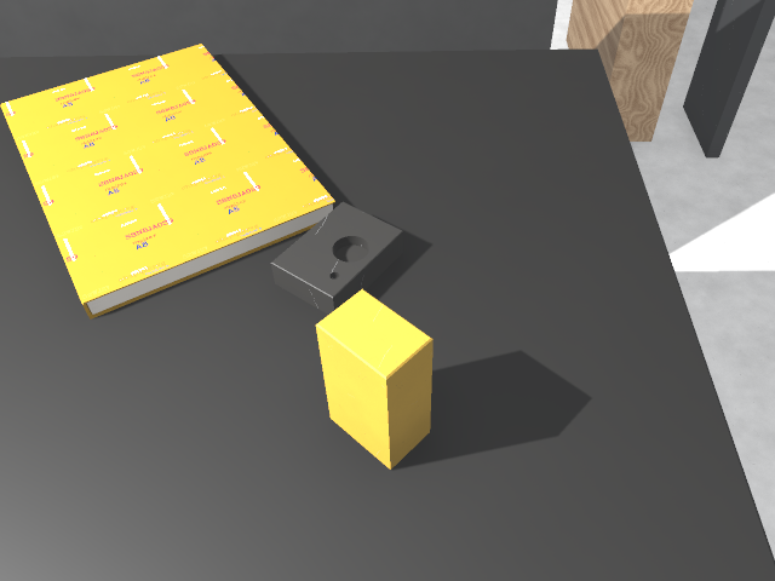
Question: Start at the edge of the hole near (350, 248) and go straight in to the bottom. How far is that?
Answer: 0.3 inches.

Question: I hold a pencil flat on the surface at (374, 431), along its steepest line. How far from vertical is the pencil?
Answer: 0°.

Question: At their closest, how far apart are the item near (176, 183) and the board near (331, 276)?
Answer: 0.3 inches.

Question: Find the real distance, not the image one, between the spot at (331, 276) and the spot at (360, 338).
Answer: 4.7 inches.

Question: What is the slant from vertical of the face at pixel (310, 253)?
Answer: 90°.

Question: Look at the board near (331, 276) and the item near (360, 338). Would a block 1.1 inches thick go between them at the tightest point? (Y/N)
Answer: Y.

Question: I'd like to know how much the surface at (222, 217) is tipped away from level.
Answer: 0°.

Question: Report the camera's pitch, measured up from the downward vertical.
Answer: 42°.

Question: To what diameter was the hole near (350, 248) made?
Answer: 0.9 inches.

